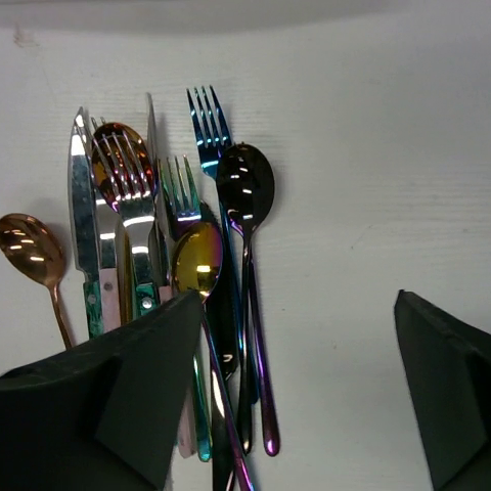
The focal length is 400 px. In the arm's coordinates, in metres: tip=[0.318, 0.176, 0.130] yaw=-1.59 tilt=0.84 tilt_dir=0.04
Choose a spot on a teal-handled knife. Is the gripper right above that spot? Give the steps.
Teal-handled knife: at (80, 186)
Spot straight below the gripper: (311, 271)
Error right in the image: about -0.161 m
Error up in the image: about 0.059 m
Image right, in the arm's axes = (cos(yaw), sin(yaw)) = (cos(-1.59), sin(-1.59)) = (-0.019, -1.000)
Image up, in the arm's axes = (-sin(yaw), cos(yaw)) = (1.000, -0.019)
Move = error right * image right + error up * image up = -0.161 * (-0.019, -1.000) + 0.059 * (1.000, -0.019) = (0.062, 0.160) m
Goal = tip + move = (0.318, 0.176) + (0.062, 0.160) = (0.380, 0.336) m
Length of the move = sqrt(0.062^2 + 0.160^2) = 0.172 m
Lined up (within 0.02 m)? 0.172 >= 0.02, so no
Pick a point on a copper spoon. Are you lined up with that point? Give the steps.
Copper spoon: at (26, 240)
Spot straight below the gripper: (311, 271)
Error right in the image: about -0.186 m
Error up in the image: about 0.021 m
Image right, in the arm's axes = (cos(yaw), sin(yaw)) = (cos(-1.59), sin(-1.59)) = (-0.019, -1.000)
Image up, in the arm's axes = (-sin(yaw), cos(yaw)) = (1.000, -0.019)
Move = error right * image right + error up * image up = -0.186 * (-0.019, -1.000) + 0.021 * (1.000, -0.019) = (0.025, 0.186) m
Goal = tip + move = (0.318, 0.176) + (0.025, 0.186) = (0.343, 0.362) m
Length of the move = sqrt(0.025^2 + 0.186^2) = 0.188 m
Lined up (within 0.02 m)? 0.188 >= 0.02, so no
